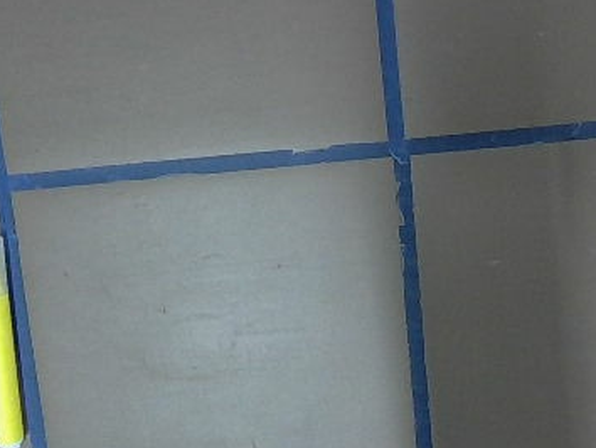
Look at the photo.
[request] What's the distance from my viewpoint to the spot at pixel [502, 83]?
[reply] 44.7 cm
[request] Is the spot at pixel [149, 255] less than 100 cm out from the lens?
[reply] yes
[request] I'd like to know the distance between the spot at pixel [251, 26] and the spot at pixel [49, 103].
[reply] 12.8 cm
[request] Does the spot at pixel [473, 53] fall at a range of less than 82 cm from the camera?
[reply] yes
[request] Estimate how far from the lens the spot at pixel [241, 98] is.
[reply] 46.0 cm
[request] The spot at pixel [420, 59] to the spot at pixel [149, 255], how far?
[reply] 19.9 cm
